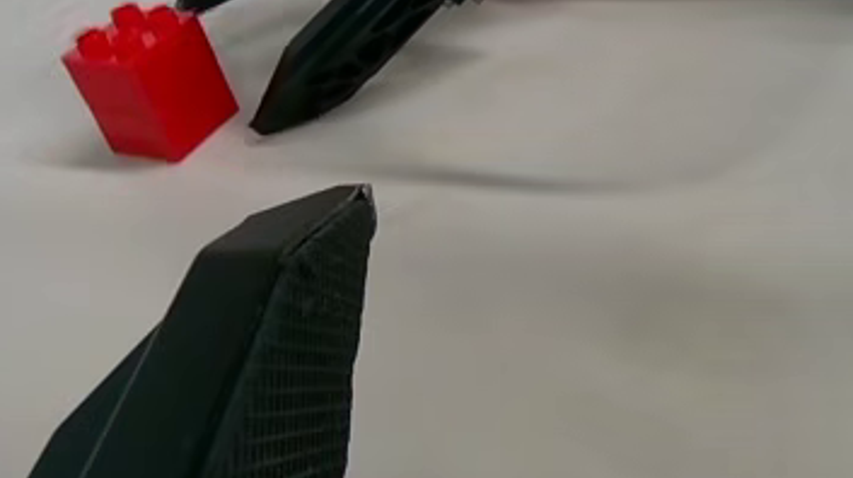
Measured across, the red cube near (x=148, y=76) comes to 42 mm.
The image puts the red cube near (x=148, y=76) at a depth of 283 mm.
